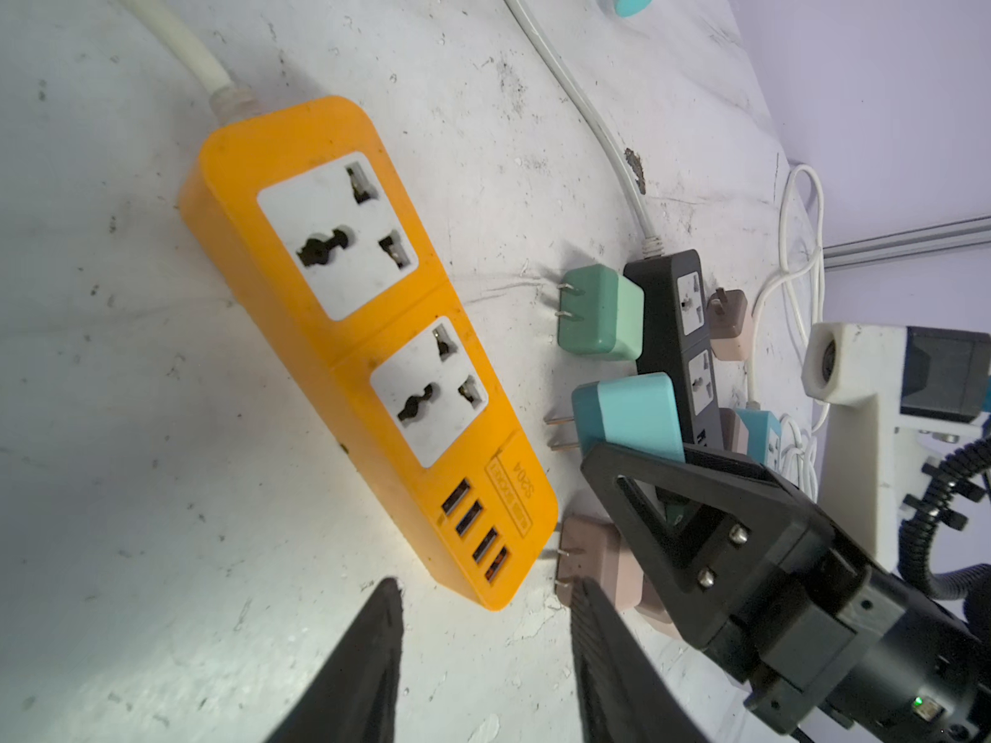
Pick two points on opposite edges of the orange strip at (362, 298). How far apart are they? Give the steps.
Actual size ~ 15.9 cm
Opposite edges: (243, 120), (537, 559)
Size in the image = sqrt((537 - 243)**2 + (559 - 120)**2) = 528 px
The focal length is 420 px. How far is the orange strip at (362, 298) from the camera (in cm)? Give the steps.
Distance = focal length * actual size / size in the image = 420 * 15.9 / 528 = 12.6 cm
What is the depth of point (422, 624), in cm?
16.3
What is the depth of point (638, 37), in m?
0.29
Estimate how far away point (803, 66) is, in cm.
49.5
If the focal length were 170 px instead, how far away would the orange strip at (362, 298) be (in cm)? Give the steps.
Distance = focal length * actual size / size in the image = 170 * 15.9 / 528 = 5.1 cm
